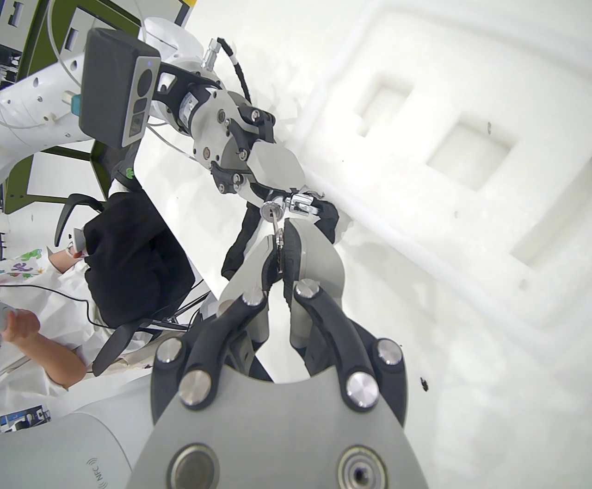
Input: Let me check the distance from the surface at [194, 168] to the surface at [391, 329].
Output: Around 15.8 inches.
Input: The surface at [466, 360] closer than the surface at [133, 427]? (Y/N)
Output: Y
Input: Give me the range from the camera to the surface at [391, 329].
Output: Roughly 9.6 inches from the viewpoint.
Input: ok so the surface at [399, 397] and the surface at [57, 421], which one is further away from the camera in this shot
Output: That would be the surface at [57, 421].
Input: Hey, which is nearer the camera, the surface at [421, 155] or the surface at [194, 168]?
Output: the surface at [421, 155]
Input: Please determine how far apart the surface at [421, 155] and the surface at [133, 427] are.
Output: roughly 19.7 inches
